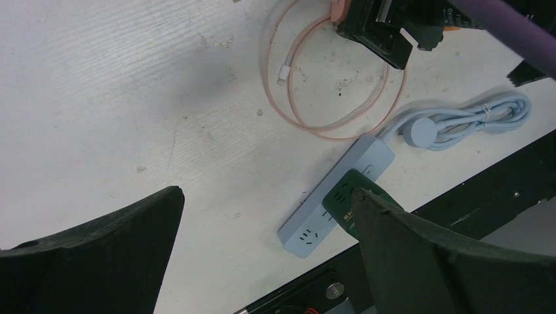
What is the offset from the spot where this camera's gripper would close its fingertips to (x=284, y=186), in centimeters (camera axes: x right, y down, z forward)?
(1.5, 1.4, 19.7)

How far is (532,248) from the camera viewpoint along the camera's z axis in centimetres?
53.8

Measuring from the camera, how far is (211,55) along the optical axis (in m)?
0.274

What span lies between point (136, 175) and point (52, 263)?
248 millimetres

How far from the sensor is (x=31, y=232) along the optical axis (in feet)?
0.932

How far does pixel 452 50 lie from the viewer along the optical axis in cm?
34.5

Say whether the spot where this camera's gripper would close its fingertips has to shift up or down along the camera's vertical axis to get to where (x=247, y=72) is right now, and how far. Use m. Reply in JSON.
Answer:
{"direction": "up", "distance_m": 0.107}

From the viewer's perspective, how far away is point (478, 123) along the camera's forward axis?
36.9 cm

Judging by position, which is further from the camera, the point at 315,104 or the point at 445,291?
the point at 315,104

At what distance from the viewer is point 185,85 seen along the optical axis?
0.277m

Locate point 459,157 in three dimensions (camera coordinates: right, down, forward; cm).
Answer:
(26.6, -0.5, 40.9)

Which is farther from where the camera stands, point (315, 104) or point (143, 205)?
point (315, 104)

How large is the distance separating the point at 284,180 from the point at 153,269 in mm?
237

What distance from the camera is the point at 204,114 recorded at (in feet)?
0.956

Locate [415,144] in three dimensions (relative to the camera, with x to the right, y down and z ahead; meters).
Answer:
(0.164, -0.018, 0.334)

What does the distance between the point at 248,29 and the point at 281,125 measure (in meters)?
0.103

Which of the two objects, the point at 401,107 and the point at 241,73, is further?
the point at 401,107

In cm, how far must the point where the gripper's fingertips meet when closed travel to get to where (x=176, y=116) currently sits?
17.6

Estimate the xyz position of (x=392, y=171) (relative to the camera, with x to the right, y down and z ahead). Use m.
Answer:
(0.158, 0.015, 0.385)

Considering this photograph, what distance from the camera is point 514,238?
510 mm

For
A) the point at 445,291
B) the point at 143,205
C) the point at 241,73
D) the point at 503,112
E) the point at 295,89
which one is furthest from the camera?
the point at 503,112

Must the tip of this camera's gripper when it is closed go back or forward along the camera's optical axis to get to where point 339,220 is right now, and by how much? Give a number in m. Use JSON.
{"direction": "forward", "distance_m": 0.145}

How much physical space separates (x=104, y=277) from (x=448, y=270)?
9.3 cm

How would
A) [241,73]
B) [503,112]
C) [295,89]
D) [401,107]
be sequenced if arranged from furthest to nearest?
[503,112] → [401,107] → [295,89] → [241,73]

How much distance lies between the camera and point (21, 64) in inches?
9.28

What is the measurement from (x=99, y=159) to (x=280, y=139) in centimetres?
18.6

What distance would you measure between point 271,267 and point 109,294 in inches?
12.58
